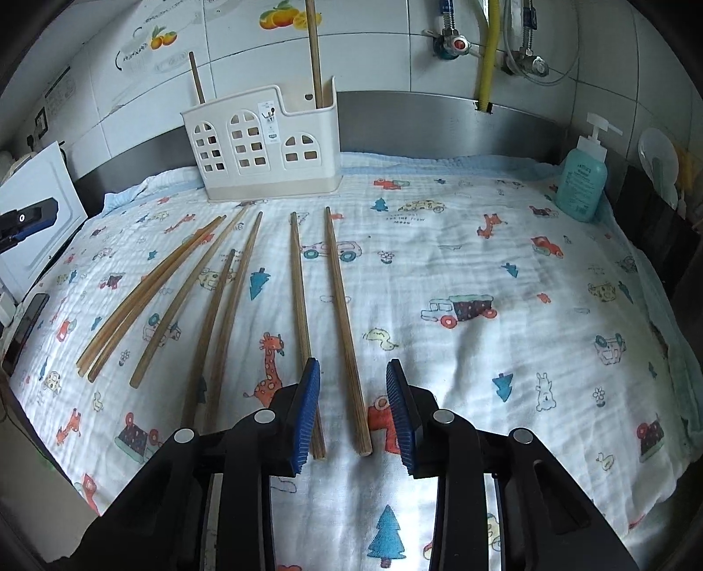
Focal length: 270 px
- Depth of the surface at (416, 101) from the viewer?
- 323 millimeters
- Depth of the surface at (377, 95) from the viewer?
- 322 millimeters
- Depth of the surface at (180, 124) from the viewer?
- 357 millimeters
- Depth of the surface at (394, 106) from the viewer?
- 334 millimeters
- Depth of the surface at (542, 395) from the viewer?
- 127 millimeters
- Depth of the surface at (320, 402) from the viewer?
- 141 millimeters
